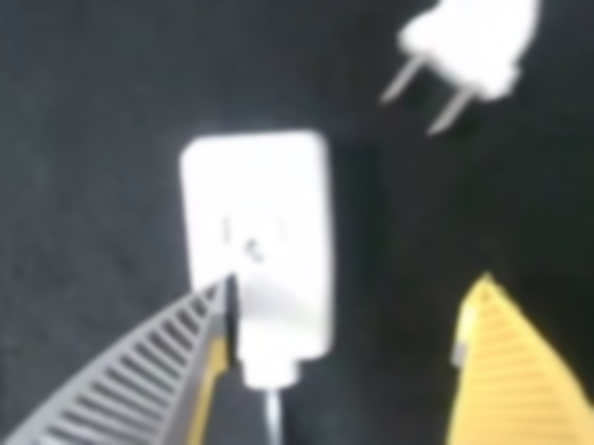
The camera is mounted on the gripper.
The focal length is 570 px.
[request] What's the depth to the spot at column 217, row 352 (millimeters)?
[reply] 111
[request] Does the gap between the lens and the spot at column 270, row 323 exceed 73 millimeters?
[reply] Yep.
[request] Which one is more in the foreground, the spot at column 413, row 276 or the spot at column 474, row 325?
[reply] spot at column 474, row 325
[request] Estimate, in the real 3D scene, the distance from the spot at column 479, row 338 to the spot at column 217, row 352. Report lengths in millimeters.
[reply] 49
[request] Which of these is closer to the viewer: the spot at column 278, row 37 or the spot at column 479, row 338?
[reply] spot at column 479, row 338
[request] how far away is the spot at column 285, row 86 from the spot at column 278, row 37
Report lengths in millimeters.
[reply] 13
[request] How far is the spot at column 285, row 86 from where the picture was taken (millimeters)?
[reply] 144
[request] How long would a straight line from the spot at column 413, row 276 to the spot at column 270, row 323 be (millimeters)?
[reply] 41
